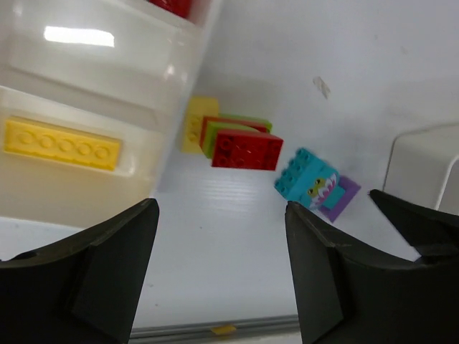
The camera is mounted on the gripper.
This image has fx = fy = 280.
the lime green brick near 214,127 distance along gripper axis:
111mm.
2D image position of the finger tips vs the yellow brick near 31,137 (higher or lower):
Lower.
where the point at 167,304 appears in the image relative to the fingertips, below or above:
Below.
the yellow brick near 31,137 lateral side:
Left.
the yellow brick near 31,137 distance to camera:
252mm.
